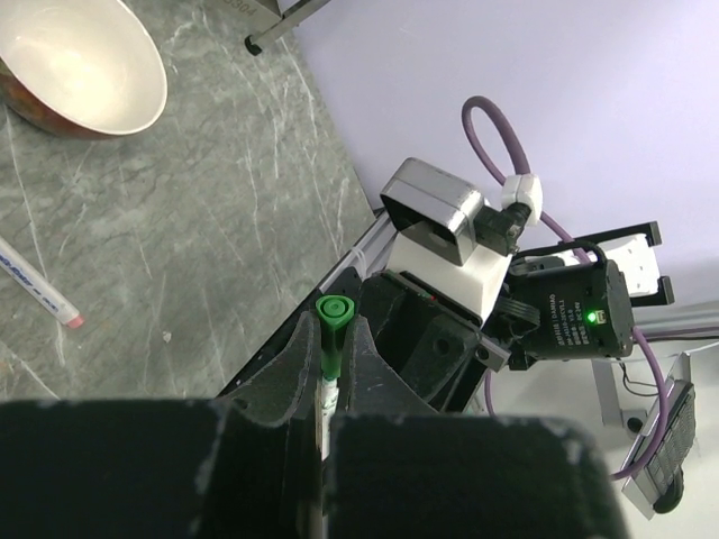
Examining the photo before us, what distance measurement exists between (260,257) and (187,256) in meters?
0.094

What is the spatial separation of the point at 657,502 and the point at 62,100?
3.326ft

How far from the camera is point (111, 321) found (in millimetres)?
330

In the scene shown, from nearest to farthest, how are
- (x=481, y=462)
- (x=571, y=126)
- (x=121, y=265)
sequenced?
(x=481, y=462) → (x=121, y=265) → (x=571, y=126)

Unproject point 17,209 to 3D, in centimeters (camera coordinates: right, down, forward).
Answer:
(-22.9, -4.2, 29.2)

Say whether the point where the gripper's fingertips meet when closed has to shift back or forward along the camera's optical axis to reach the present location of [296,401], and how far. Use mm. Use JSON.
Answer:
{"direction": "back", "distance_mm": 72}

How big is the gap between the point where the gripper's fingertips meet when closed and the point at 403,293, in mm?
71

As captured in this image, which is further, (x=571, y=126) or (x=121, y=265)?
(x=571, y=126)

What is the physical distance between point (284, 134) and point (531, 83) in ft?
1.125

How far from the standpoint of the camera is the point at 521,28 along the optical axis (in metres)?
0.569

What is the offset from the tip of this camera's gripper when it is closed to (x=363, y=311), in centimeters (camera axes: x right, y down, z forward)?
(0.9, 0.1, 6.5)

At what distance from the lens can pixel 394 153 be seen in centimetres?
71.4

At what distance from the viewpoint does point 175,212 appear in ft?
1.306

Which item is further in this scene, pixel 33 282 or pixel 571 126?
pixel 571 126

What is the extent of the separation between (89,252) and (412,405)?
1.073 feet

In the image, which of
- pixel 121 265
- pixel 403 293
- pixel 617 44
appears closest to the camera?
pixel 403 293

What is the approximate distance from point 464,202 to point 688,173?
583 millimetres

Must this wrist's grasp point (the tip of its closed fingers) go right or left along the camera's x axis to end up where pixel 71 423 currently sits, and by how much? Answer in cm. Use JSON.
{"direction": "left", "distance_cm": 1.6}

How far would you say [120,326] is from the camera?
335mm

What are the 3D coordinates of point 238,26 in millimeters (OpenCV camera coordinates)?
(-144, -297, 525)

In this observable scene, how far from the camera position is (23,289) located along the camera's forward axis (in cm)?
28.7

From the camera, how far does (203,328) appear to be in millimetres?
399

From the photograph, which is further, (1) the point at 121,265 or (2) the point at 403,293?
(1) the point at 121,265

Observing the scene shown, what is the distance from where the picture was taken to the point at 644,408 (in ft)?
2.341

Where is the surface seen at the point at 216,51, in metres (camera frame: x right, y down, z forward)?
(-0.157, -0.246, 0.485)

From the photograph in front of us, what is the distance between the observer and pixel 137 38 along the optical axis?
332 millimetres

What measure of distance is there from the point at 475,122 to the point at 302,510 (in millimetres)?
659
